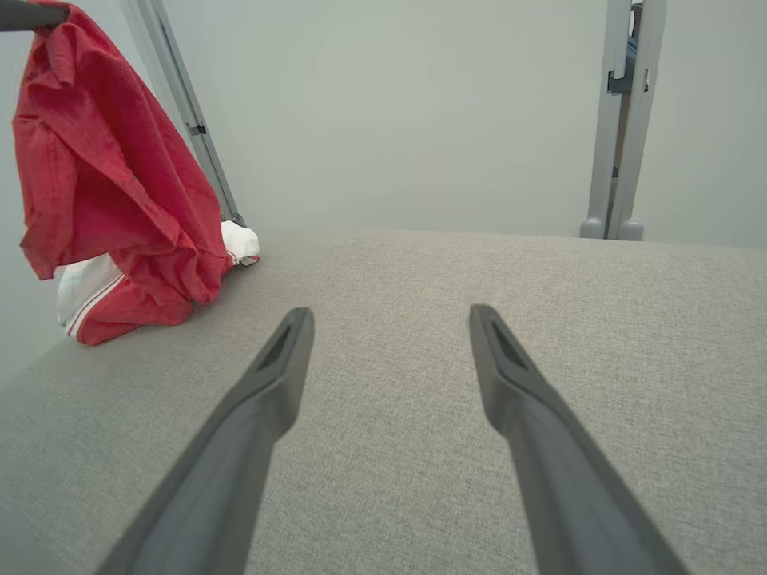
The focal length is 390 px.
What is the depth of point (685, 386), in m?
0.26
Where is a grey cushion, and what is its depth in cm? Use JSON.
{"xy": [424, 335], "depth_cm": 34.7}
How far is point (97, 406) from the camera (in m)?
0.36
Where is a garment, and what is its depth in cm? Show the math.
Pixel: (105, 185)
Endpoints: (24, 70), (181, 322)
Size in pixels = sqrt((181 - 24)**2 + (322 - 70)**2) = 297 px
Physical size ~ 26.2 cm
Depth = focal length * physical size / size in pixels = 390 * 26.2 / 297 = 34.4 cm
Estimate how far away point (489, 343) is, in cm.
9.1
